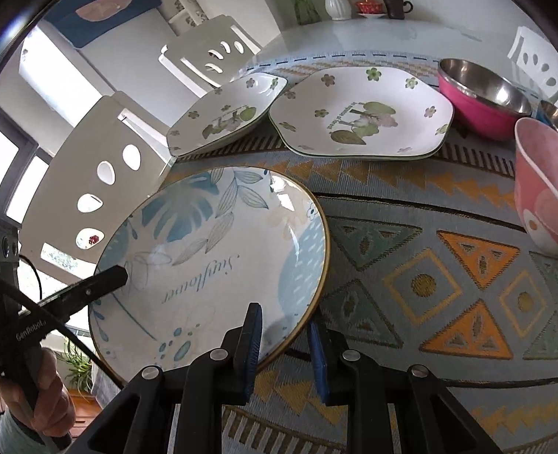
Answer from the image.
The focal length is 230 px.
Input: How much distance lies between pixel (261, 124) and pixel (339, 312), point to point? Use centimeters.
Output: 25.1
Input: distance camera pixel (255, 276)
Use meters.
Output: 0.158
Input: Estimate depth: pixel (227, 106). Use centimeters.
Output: 34.1
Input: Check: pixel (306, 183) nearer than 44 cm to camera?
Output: yes
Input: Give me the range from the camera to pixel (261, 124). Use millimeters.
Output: 286
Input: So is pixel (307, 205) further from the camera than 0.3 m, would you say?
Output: no
